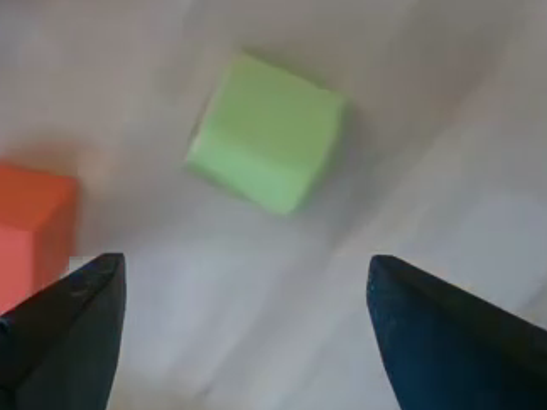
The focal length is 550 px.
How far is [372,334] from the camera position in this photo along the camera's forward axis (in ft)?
0.569

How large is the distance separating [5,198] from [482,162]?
123mm

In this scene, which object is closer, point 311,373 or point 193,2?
point 193,2

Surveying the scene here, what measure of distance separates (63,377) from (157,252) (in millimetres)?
94

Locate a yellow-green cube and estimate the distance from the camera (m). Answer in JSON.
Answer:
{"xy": [267, 132], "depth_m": 0.127}

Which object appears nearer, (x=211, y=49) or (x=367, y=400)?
(x=211, y=49)

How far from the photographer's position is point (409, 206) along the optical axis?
5.96 inches

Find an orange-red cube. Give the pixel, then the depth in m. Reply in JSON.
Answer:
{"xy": [2, 231], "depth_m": 0.126}

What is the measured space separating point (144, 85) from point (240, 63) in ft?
0.084

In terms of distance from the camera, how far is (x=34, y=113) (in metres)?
0.142

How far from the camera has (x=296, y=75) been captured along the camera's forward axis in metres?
0.135

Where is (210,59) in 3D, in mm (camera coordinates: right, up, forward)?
(-16, 36, 134)

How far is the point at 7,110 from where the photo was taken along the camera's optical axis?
14.1 cm

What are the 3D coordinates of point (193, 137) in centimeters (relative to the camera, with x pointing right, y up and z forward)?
(-2.2, 1.8, 14.4)

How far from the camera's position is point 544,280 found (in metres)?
0.161

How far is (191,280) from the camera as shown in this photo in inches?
6.57

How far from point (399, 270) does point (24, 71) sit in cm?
10.5

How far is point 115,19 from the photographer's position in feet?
0.424

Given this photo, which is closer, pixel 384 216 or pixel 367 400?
pixel 384 216
